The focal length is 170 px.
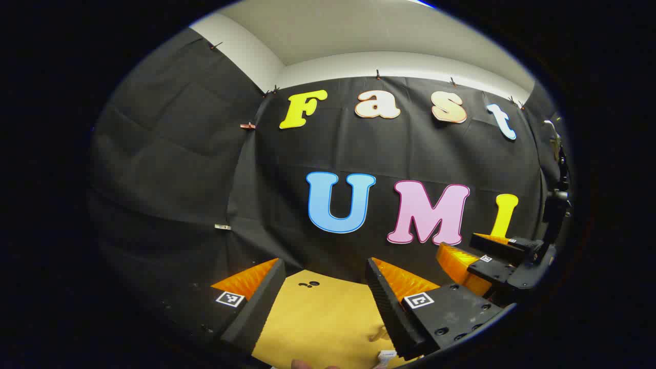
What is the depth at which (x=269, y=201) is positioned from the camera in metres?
0.903

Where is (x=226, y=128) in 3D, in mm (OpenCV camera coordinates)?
(-625, -424, 818)

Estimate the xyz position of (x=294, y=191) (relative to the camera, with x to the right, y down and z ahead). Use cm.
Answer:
(-17.3, 2.1, 87.5)

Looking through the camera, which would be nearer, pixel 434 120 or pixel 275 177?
pixel 434 120

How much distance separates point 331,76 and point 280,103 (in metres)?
0.615

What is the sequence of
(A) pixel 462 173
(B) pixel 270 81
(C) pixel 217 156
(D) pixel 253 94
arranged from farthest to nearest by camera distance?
1. (B) pixel 270 81
2. (D) pixel 253 94
3. (C) pixel 217 156
4. (A) pixel 462 173

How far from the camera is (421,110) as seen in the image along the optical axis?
0.707 metres

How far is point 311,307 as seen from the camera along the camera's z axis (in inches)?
18.06

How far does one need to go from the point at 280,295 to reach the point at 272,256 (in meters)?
0.292

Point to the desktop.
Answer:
(318, 318)

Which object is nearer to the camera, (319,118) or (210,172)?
(210,172)

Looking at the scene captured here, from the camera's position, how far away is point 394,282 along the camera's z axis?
89 mm

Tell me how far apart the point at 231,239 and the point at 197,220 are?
0.224 metres

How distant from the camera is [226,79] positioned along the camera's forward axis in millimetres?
745

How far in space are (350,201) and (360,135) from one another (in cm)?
38.9

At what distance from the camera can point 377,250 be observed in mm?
690

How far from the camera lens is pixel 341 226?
2.491 ft

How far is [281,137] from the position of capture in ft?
3.247
